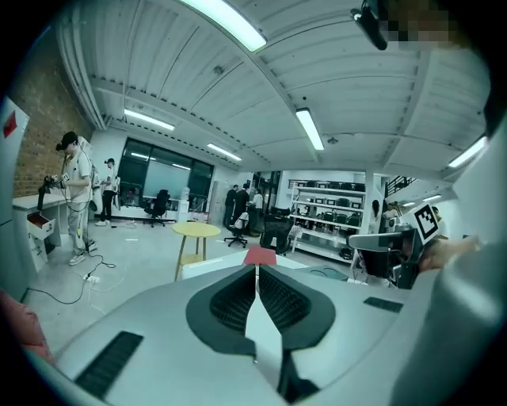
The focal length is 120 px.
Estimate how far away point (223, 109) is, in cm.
200.9
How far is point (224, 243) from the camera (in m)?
2.955
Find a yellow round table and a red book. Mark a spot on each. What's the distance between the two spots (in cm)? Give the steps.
Yellow round table: at (196, 230), depth ≈ 131.4 cm
Red book: at (260, 255), depth ≈ 66.7 cm
Offset in the image plane ≈ 73.2 cm
Depth offset = 131.4 − 66.7 = 64.7 cm
Total distance = √(offset in the image plane² + depth offset²) = √(73.2² + 64.7²) = 97.7 cm
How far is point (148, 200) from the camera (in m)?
3.263
